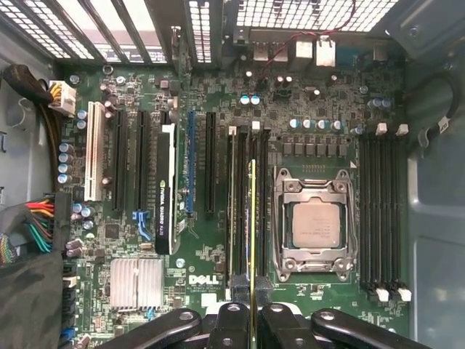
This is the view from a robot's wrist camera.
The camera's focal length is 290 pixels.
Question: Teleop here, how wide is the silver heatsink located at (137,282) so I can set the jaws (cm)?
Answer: Best guess: 4.4 cm.

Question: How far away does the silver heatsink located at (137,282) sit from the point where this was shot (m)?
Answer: The depth is 0.244 m.

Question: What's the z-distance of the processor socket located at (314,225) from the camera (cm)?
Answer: I'd estimate 25.8 cm.

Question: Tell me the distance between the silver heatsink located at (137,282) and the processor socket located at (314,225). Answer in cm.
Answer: Somewhere around 16.2 cm.

